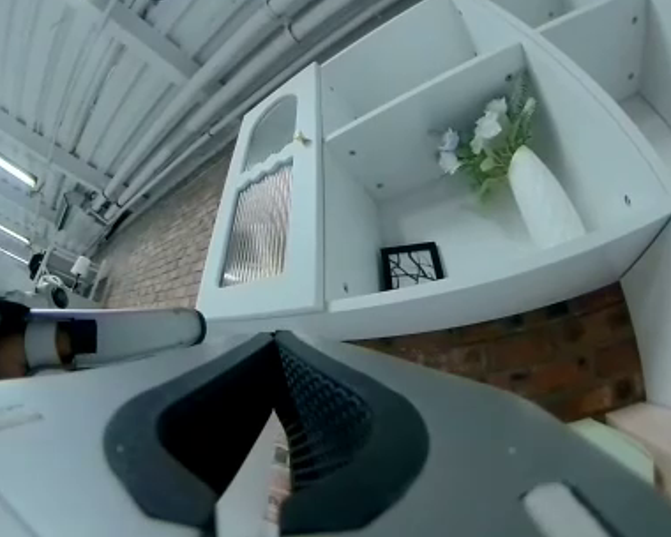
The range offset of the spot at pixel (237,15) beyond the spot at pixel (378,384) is 0.936 metres.
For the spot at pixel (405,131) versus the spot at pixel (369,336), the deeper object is the spot at pixel (369,336).
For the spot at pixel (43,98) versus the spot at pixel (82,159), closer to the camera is the spot at pixel (43,98).
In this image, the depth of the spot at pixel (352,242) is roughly 0.470 metres.
